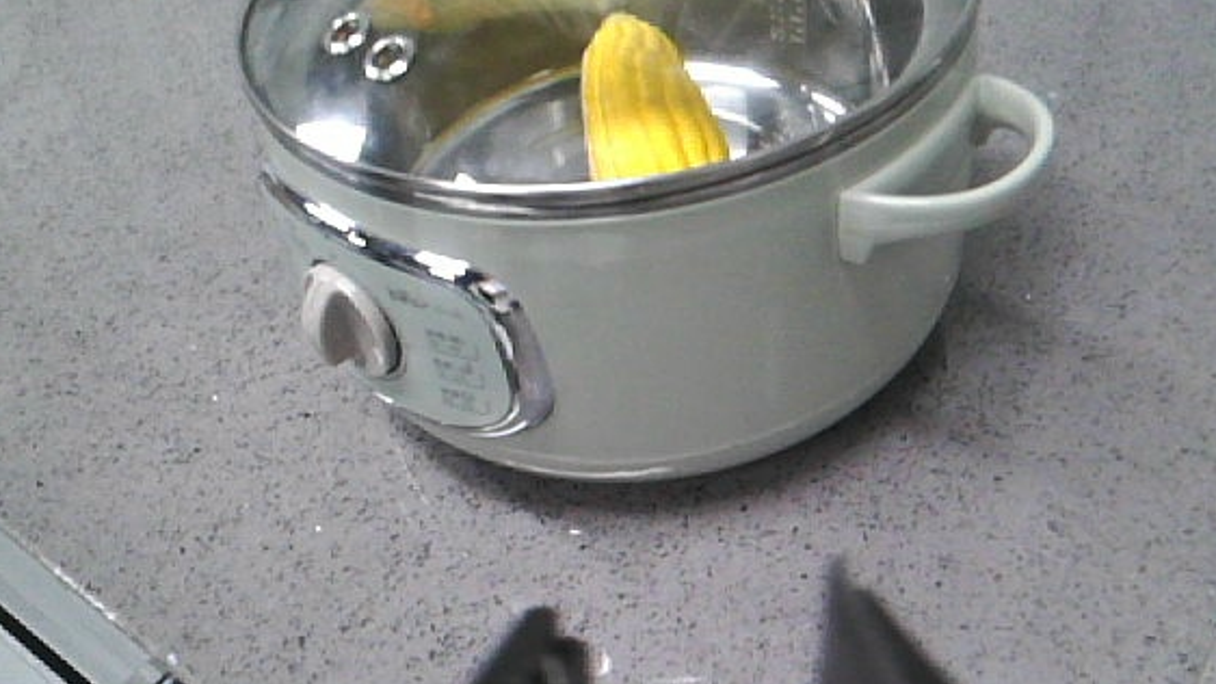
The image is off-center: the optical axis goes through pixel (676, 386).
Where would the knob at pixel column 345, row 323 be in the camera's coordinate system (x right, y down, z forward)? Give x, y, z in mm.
(-100, -19, 321)
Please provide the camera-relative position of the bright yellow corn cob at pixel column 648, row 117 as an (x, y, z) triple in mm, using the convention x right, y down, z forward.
(-10, -93, 372)
